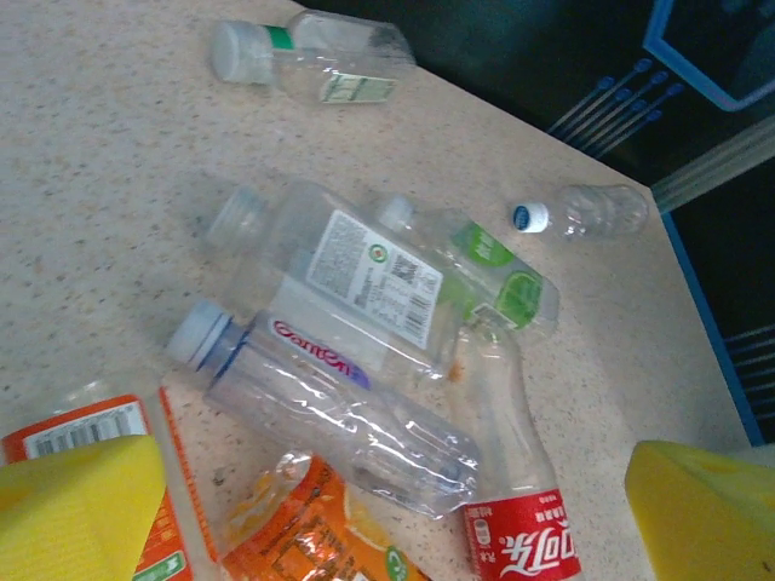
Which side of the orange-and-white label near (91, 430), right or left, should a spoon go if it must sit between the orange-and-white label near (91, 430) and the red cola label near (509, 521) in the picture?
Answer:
right
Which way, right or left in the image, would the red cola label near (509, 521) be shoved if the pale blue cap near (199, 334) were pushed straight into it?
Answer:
right
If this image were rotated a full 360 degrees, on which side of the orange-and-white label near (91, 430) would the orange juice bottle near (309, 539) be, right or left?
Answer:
right
